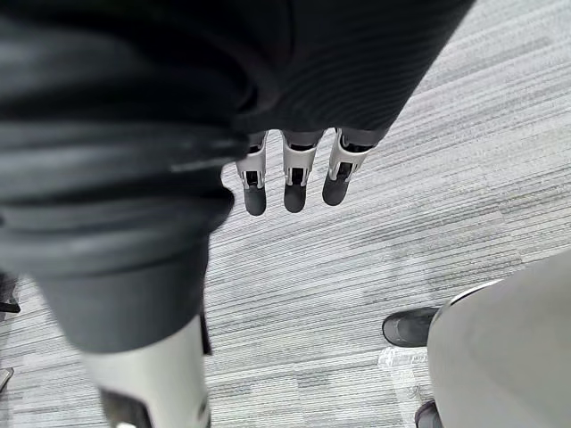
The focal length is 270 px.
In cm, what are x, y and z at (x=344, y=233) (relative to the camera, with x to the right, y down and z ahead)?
(14.9, 1.7, 59.4)

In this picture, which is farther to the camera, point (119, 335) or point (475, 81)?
point (475, 81)

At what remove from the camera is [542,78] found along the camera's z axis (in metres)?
0.511

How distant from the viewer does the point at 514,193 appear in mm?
500

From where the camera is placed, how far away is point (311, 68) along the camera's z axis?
0.055 metres

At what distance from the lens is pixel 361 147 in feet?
0.389

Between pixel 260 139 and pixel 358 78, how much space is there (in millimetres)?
64

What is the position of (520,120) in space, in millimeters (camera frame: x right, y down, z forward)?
(471, -203, 514)

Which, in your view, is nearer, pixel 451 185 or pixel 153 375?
pixel 153 375

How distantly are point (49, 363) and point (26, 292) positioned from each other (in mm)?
294

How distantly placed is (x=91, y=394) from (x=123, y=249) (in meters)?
1.014

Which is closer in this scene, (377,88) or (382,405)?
(377,88)

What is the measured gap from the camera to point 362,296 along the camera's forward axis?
560mm

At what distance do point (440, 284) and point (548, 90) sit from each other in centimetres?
43.0

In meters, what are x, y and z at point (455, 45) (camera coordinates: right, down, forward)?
(0.387, -0.392, 0.578)

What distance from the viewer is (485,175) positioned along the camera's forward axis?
520 mm

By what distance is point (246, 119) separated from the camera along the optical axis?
6.1 cm

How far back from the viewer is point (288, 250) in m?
0.635

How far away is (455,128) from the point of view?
550mm

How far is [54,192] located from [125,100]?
18 millimetres

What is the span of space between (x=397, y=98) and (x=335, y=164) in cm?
6.6
